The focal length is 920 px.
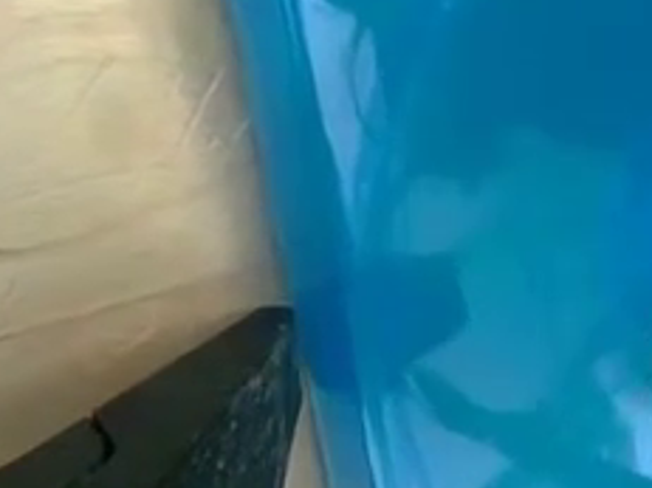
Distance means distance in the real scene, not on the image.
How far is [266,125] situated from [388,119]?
14 mm

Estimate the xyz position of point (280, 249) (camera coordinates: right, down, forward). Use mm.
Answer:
(-5, 1, 103)

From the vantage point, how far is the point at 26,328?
8.6 cm

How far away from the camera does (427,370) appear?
108mm

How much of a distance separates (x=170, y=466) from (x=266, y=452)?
2.7cm

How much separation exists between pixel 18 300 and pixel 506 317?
0.059 m

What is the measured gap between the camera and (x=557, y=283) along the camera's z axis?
12.0 centimetres

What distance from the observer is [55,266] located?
8.6 cm

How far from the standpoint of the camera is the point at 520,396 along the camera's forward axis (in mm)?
118

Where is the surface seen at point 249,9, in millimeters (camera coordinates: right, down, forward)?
(-8, -24, 93)

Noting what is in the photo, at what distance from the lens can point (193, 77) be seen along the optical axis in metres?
0.093

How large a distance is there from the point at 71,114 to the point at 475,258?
5.1 centimetres

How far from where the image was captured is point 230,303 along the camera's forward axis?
0.326 ft

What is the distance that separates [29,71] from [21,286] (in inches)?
0.77

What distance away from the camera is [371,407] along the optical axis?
10.4cm

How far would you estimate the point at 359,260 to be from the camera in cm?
10.0

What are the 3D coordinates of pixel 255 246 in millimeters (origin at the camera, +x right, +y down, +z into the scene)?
(-8, 0, 101)

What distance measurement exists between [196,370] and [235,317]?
0.66 inches
